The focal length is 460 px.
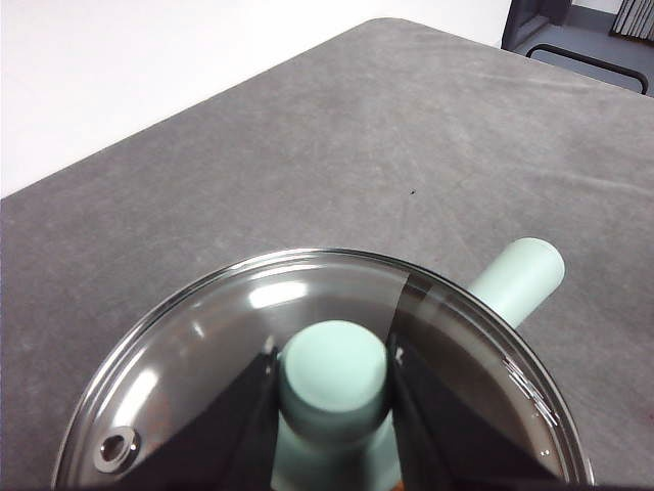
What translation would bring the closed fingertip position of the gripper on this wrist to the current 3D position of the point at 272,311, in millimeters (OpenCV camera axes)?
(-27, -3, 66)

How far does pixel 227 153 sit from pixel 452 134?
253 millimetres

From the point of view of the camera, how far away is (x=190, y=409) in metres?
0.16

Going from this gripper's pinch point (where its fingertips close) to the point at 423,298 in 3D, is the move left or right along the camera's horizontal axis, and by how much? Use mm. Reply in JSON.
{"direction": "right", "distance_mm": 35}

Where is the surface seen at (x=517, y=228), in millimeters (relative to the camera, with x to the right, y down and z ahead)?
(168, -16, 427)

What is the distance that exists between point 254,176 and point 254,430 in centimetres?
39.7

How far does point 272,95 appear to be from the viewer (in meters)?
0.58

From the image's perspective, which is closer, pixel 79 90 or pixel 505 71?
pixel 79 90

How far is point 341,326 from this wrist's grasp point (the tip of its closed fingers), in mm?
8

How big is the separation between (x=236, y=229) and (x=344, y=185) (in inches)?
4.65

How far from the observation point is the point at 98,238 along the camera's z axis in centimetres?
40.0

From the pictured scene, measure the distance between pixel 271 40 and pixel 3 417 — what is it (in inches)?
20.03

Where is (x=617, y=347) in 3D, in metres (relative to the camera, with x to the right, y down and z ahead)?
(0.208, 0.075, 0.343)

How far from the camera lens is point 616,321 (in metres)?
0.36

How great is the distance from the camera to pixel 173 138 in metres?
0.51

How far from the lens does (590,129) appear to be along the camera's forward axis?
547mm

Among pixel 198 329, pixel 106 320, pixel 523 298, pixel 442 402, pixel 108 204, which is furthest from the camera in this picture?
pixel 108 204

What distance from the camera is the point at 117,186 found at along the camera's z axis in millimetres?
449

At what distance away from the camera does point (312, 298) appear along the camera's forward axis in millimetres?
195

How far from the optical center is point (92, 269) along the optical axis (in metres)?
0.38

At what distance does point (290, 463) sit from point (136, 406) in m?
0.06

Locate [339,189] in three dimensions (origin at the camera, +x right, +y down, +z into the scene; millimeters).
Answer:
(5, -55, 458)

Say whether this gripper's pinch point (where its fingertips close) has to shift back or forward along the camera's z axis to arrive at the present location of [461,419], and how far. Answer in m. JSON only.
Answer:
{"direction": "back", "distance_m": 0.041}

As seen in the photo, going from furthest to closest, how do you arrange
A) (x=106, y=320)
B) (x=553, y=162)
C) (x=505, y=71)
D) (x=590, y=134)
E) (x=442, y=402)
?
(x=505, y=71) > (x=590, y=134) > (x=553, y=162) > (x=106, y=320) > (x=442, y=402)

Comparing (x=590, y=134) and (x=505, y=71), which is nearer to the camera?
(x=590, y=134)

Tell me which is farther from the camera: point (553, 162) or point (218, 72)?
point (218, 72)

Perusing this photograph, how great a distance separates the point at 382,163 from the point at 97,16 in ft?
0.99
